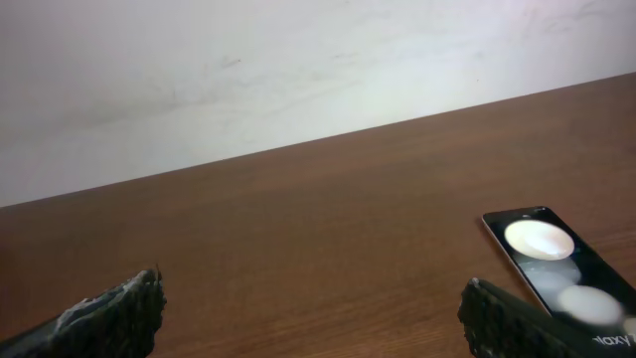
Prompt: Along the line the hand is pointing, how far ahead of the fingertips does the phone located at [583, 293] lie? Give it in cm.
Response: Approx. 12.0cm.

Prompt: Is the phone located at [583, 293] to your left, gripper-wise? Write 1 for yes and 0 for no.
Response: 0

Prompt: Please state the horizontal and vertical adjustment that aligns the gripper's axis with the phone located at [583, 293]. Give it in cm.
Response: Right by 21.3cm, down by 12.3cm.

